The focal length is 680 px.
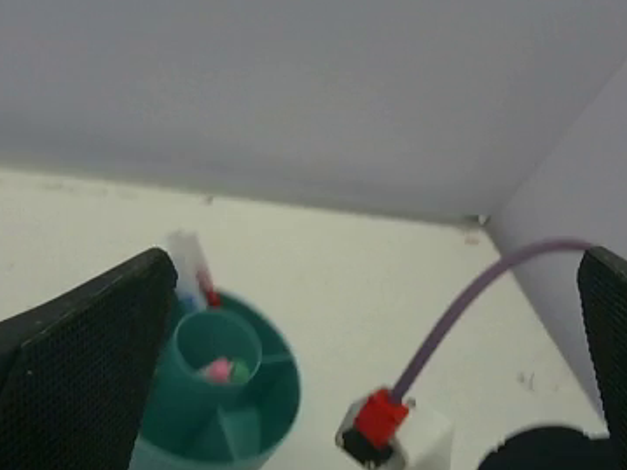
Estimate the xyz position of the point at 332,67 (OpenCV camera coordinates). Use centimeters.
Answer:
(2.2, -18.3, 73.6)

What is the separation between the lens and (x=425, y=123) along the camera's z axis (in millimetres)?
851

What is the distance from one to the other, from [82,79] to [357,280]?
0.35m

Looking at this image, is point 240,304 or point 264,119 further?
point 264,119

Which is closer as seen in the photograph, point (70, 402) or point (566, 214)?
point (70, 402)

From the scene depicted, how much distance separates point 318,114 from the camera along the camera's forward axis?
2.571 ft

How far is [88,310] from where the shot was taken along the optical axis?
0.390 ft

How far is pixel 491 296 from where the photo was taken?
0.89 metres

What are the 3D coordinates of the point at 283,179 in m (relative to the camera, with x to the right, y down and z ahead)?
(-0.034, -0.070, 0.847)

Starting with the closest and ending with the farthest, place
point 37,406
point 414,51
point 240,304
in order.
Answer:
1. point 37,406
2. point 240,304
3. point 414,51

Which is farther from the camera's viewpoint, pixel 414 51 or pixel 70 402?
pixel 414 51

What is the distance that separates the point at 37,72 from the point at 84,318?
0.59 m

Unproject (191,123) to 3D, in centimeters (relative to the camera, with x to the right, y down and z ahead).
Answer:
(-12.7, -12.0, 73.9)

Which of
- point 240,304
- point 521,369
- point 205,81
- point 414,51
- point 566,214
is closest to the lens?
point 240,304

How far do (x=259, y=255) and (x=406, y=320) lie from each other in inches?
7.19

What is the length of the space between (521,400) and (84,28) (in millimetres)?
598

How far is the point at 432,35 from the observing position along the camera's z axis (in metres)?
0.74

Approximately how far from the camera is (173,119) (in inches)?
28.77

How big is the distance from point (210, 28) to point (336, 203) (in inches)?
12.43

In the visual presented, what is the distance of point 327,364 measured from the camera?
68.0cm

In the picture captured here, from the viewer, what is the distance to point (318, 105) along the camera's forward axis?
0.77 m

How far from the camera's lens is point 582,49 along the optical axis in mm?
835

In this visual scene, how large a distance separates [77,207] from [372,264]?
1.095ft
